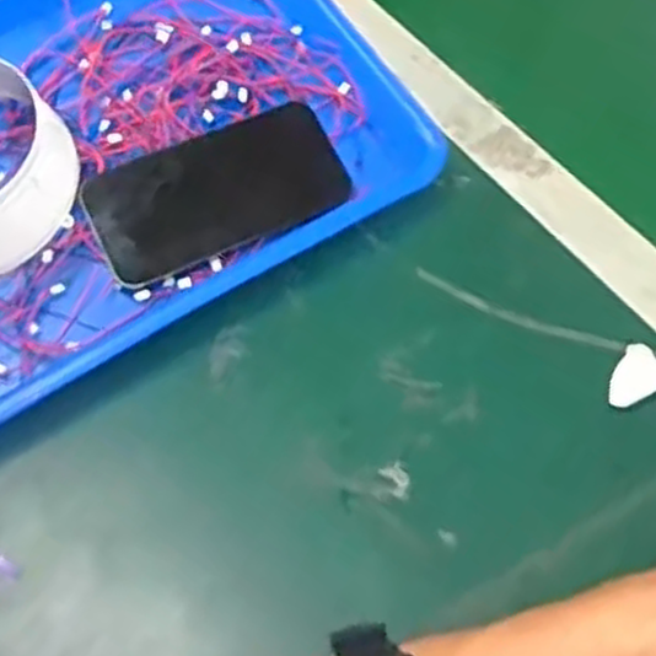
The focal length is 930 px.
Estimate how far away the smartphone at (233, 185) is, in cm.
53.0
